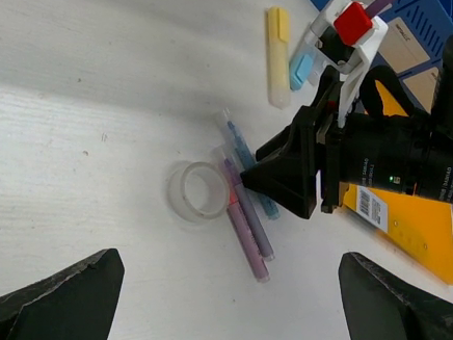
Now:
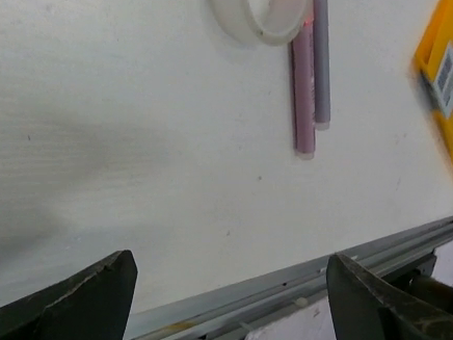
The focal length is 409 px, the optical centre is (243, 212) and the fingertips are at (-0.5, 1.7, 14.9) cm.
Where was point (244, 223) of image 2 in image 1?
[231, 334]
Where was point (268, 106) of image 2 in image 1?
[225, 254]
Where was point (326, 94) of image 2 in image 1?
[263, 237]
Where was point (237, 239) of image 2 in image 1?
out of view
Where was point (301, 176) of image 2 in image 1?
[267, 294]
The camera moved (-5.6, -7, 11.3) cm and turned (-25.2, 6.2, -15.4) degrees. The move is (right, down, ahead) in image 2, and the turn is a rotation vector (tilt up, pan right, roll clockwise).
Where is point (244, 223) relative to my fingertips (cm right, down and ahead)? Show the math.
Match in image 1: (231, 334)
Lens distortion: small
Without the rotation = (231, 334) rotated by (25.2, -6.2, 15.4) degrees = (180, 139)
Parallax in y = 139 − 223 = -84 px
Pixels from centre = 139 − 212 = -73 px
Depth = (focal length × move down − pixels from centre × move ahead) / parallax = (409 × (-7) − (-73) × 11.3) / (-84) = (-2863 − (-824.9)) / (-84) = -2038.1 / (-84) = 24.3 cm
Right of the camera = (x − centre x) × depth / focal length = (244 − 243) × 24.3 / 409 = 0.1 cm
Down from the camera = (y − centre y) × depth / focal length = (223 − 212) × 24.3 / 409 = 0.7 cm
From the fingertips = (right, down, depth) − fingertips = (0.1, 0.7, 24.3) − (-0.5, 1.7, 14.9) = (0.6, -1.0, 9.4) cm
Between the fingers? no
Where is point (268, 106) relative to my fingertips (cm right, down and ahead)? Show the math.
Match in image 1: (225, 254)
Lens distortion: small
Without the rotation = (225, 254) rotated by (25.2, -6.2, 15.4) degrees = (192, 57)
Parallax in x = 192 − 268 = -76 px
Pixels from centre = 192 − 243 = -51 px
Depth = (focal length × move right − pixels from centre × move ahead) / parallax = (409 × (-5.6) − (-51) × 11.3) / (-76) = (-2290.4 − (-576.3)) / (-76) = -1714.1 / (-76) = 22.6 cm
Right of the camera = (x − centre x) × depth / focal length = (268 − 243) × 22.6 / 409 = 1.4 cm
Down from the camera = (y − centre y) × depth / focal length = (106 − 212) × 22.6 / 409 = -5.9 cm
From the fingertips = (right, down, depth) − fingertips = (1.4, -5.9, 22.6) − (-0.5, 1.7, 14.9) = (1.9, -7.6, 7.7) cm
Between the fingers? no
